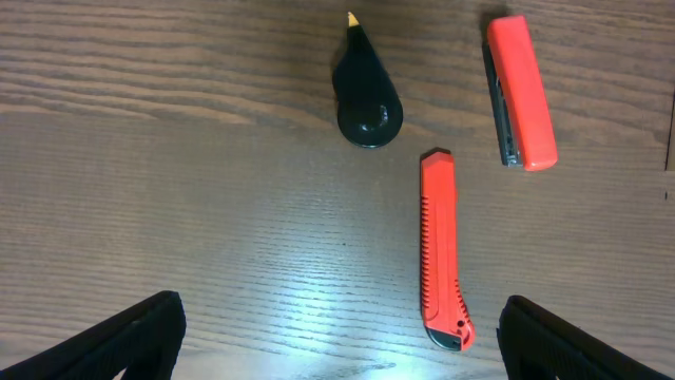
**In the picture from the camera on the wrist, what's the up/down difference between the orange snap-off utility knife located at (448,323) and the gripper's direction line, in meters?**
down 0.128 m

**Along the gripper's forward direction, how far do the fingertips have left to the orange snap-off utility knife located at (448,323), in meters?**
0.113 m

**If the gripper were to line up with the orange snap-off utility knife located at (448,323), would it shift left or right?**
right

